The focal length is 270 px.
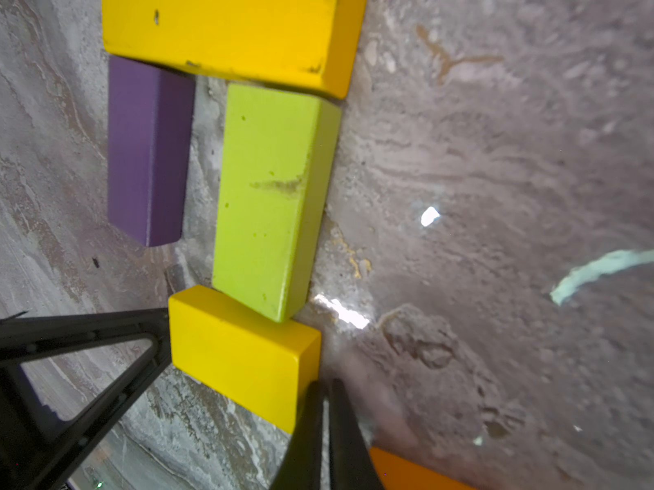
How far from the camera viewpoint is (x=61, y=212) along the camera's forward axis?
165 millimetres

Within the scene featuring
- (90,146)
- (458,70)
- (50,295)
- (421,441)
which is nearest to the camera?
(458,70)

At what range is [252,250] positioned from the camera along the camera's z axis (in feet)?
0.272

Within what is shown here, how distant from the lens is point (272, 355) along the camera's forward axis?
3.43 inches

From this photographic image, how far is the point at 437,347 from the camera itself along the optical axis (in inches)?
3.12

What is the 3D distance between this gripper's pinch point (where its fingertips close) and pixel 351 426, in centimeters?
2.4

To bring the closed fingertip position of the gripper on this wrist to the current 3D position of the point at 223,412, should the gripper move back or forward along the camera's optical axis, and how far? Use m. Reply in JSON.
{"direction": "forward", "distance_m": 0.034}

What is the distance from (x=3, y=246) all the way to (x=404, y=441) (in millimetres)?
320

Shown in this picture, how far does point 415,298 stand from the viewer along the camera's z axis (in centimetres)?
7.9

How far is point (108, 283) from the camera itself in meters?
0.155

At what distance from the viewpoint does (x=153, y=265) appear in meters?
0.132

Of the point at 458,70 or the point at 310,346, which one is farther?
the point at 310,346

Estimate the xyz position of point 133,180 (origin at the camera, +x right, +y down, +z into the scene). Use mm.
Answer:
(-72, -23, 102)

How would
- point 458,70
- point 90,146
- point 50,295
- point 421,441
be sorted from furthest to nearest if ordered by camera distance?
point 50,295 → point 90,146 → point 421,441 → point 458,70

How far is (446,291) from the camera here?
0.247ft

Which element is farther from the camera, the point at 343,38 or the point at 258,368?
the point at 258,368

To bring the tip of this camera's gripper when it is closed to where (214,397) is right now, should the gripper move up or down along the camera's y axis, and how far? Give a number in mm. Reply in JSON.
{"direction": "down", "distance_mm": 18}

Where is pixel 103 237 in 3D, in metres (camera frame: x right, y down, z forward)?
(-0.122, -0.004, 0.148)

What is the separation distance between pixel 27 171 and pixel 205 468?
20.4cm

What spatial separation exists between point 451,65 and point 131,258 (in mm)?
158

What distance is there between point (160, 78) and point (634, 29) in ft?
0.388

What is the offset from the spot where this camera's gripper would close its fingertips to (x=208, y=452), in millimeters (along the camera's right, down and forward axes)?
(-60, 50, 46)

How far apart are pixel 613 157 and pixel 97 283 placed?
224mm

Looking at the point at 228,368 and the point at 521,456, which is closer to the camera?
the point at 521,456

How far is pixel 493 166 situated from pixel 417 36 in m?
0.035

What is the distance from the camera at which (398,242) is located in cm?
7.8

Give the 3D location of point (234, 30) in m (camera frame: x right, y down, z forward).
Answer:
(-0.024, -0.052, 0.071)
